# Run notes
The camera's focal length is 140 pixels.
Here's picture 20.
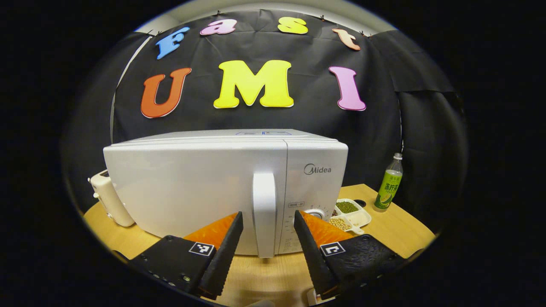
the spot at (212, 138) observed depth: 0.150 metres
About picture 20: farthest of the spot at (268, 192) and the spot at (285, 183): the spot at (285, 183)
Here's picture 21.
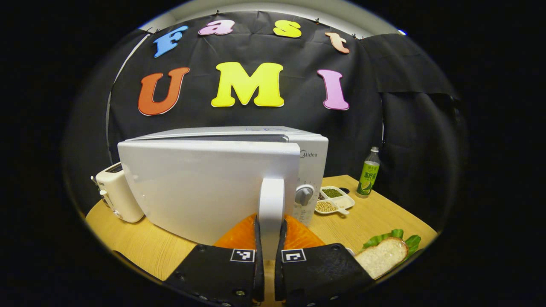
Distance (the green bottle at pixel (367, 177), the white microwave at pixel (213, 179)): 0.459 metres
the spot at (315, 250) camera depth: 0.062 metres
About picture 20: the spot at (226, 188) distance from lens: 0.138 metres
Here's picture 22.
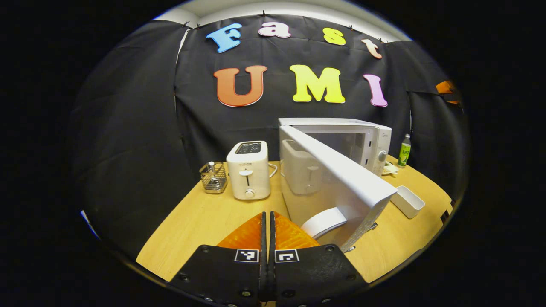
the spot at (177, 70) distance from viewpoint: 0.523 metres
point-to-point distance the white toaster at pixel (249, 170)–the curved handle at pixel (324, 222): 0.283 metres
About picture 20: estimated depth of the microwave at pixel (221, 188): 0.137 metres
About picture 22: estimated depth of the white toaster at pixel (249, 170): 0.362 metres
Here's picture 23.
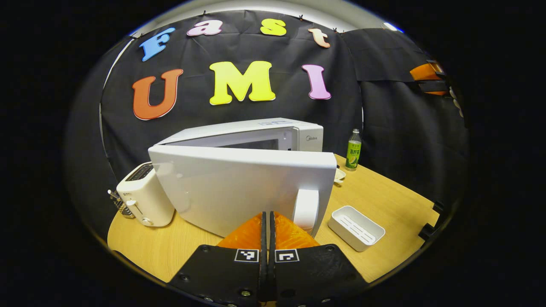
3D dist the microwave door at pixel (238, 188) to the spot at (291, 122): 0.274 metres
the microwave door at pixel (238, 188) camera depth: 0.147 metres
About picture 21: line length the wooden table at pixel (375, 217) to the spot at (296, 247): 0.388 metres
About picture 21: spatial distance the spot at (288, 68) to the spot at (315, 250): 0.785 metres
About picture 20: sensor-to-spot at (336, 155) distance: 0.138 metres
